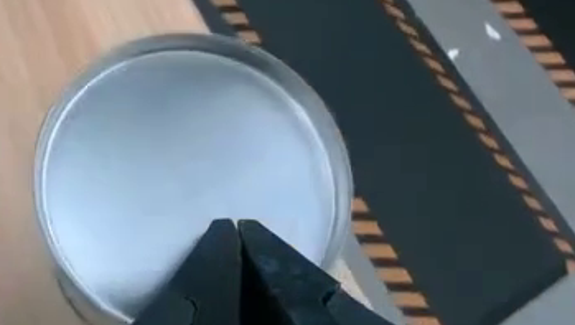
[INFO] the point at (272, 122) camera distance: 12.5 cm
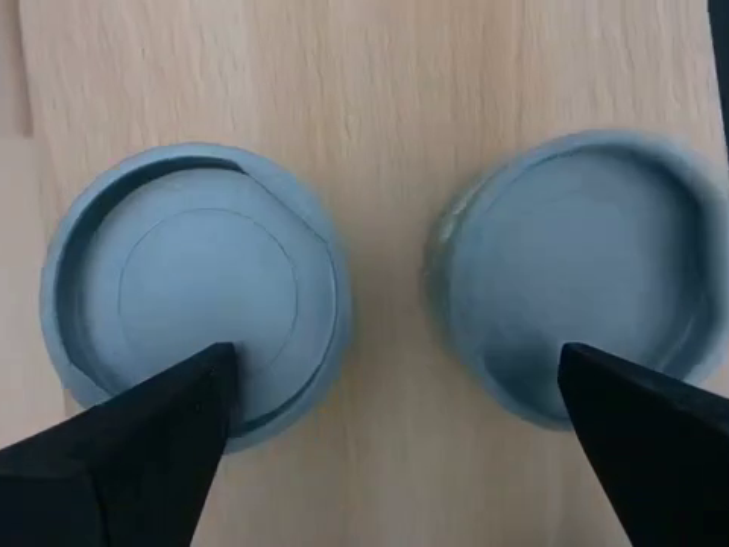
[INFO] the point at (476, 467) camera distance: 28.4 cm
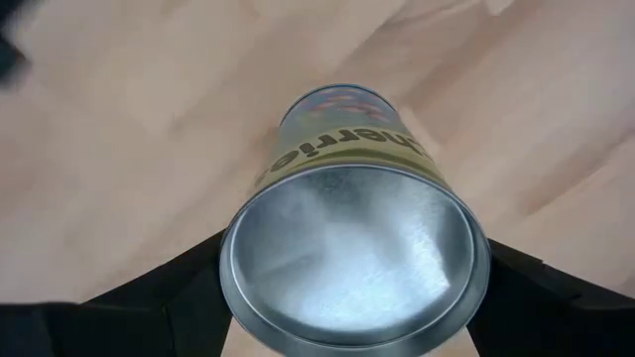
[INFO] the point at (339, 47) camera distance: 21.1 cm
